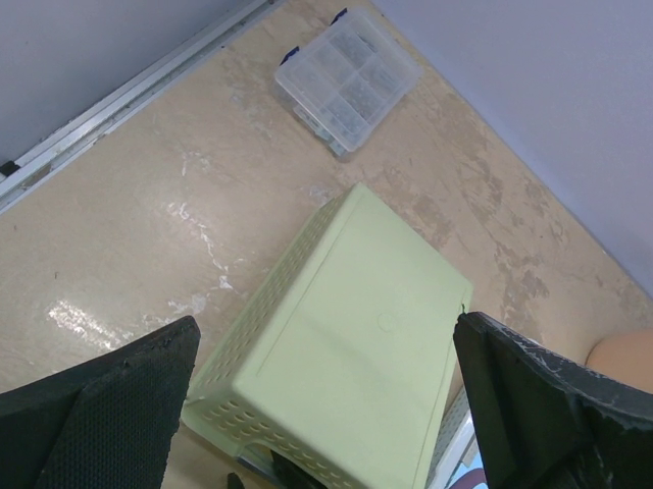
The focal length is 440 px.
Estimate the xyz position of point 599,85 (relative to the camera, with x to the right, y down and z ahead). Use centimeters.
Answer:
(40.4, -23.7, 61.8)

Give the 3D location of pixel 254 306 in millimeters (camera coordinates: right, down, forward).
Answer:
(-68, 59, 426)

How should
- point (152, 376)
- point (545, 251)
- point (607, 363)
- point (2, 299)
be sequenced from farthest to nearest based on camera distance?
point (545, 251) → point (607, 363) → point (2, 299) → point (152, 376)

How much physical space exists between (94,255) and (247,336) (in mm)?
175

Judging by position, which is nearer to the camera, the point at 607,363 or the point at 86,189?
the point at 86,189

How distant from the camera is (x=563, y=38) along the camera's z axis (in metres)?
0.602

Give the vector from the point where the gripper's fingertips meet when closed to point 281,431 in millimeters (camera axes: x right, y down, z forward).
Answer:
(-38, 119, 192)

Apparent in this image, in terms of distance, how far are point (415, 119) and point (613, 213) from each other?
411 millimetres

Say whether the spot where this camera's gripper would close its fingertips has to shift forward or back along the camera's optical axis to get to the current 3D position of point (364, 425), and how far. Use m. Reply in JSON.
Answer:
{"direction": "forward", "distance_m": 0.217}

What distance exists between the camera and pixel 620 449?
61mm

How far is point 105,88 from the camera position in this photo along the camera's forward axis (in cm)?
49.3

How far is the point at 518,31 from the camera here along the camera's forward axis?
63.0 centimetres

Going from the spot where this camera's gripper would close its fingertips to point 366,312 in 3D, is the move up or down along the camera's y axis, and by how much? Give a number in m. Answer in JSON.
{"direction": "down", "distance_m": 0.037}

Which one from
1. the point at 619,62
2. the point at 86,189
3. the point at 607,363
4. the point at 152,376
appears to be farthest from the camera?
the point at 607,363

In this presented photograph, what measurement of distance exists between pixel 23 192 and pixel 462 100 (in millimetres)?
627

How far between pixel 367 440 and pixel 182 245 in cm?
26.8

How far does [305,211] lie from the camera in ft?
1.770

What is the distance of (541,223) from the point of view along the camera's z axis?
0.727m

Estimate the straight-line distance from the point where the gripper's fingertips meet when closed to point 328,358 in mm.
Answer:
239

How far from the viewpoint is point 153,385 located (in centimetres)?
11.5

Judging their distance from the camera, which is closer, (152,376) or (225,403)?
(152,376)

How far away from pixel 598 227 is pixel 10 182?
0.881 m

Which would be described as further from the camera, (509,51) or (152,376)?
(509,51)

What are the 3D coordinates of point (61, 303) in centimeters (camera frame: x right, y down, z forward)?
(-23.7, 5.3, 40.9)

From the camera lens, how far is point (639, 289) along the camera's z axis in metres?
0.802

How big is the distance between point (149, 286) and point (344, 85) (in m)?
0.344

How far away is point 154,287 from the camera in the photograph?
445mm
